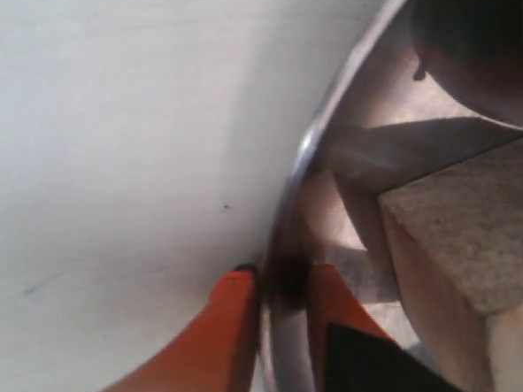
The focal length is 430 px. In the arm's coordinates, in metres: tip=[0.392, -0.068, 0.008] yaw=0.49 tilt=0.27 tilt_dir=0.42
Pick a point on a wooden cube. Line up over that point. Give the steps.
Wooden cube: at (478, 227)
Spot straight below the gripper: (287, 296)
Error right in the picture ≈ 0.032 m
Error up in the picture ≈ 0.032 m
Picture right, in the arm's axes = (cos(yaw), sin(yaw)) = (cos(0.49), sin(0.49)) = (0.882, 0.471)
Picture up, in the arm's axes = (-sin(yaw), cos(yaw)) = (-0.471, 0.882)
Move = error right · picture right + error up · picture up = 0.032 · (0.882, 0.471) + 0.032 · (-0.471, 0.882) = (0.013, 0.043) m
Goal = tip + move = (0.392, -0.068) + (0.013, 0.043) = (0.405, -0.025) m
Distance to move = √(0.013² + 0.043²) = 0.045 m
Lined up to begin with (within 0.02 m)? 0.045 ≥ 0.02, so no
